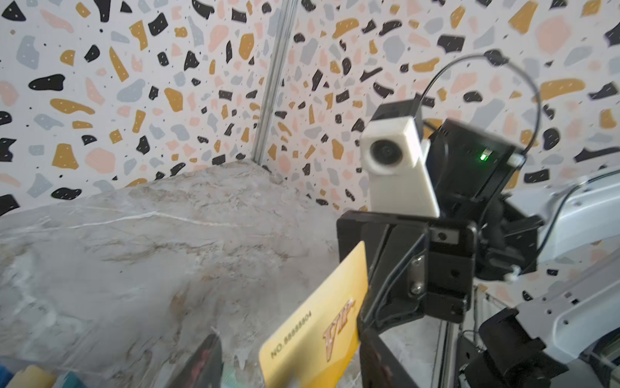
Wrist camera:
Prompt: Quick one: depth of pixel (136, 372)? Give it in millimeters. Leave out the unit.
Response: 295

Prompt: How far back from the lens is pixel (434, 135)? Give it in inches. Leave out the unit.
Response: 10.4

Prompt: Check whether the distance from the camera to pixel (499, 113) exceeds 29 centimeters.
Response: yes

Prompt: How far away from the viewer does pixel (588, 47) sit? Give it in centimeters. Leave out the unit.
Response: 54.6

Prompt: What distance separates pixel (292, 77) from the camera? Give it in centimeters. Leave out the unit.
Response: 83.5

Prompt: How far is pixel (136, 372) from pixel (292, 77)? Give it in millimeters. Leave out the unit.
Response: 788

